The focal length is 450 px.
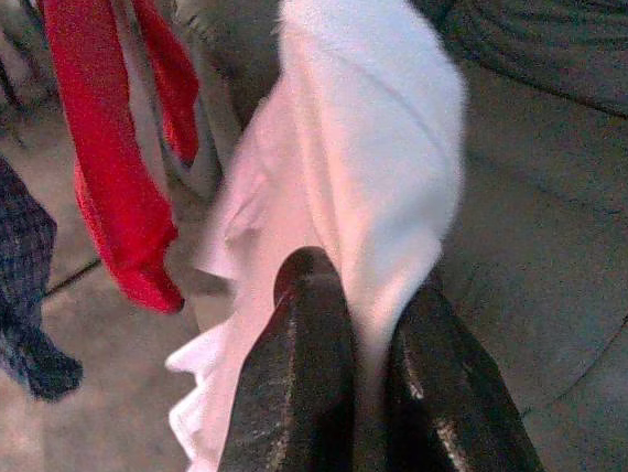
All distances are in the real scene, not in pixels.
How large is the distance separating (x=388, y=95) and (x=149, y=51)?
52.7 cm

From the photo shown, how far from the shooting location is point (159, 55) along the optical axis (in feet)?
1.764

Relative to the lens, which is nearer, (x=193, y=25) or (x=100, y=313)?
(x=193, y=25)

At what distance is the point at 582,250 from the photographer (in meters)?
0.480

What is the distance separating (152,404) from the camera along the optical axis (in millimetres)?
801

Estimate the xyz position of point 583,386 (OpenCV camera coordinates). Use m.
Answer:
(0.265, 0.148, 0.426)

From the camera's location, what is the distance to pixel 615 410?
41.5 cm

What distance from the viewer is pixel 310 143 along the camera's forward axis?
8.8 centimetres

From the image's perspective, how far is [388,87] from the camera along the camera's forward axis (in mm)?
80

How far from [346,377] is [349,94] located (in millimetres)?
49

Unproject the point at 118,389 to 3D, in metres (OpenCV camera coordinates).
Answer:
(-0.359, 0.283, 0.817)

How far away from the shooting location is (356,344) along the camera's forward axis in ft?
0.227

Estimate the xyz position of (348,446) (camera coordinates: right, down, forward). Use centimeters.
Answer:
(0.5, 2.9, 6.1)

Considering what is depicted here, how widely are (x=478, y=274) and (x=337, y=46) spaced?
441 mm

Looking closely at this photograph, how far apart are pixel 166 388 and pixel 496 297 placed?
62.0cm

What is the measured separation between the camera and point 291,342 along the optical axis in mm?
63

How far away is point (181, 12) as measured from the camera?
2.028 ft

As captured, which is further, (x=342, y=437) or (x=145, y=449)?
(x=145, y=449)

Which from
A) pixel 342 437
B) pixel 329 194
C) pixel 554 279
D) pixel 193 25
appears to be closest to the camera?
pixel 342 437

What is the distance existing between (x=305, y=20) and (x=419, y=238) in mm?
47

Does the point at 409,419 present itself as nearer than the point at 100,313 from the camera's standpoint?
Yes

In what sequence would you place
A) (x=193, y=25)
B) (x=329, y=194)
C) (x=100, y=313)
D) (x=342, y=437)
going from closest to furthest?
(x=342, y=437)
(x=329, y=194)
(x=193, y=25)
(x=100, y=313)

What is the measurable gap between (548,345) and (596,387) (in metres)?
0.056
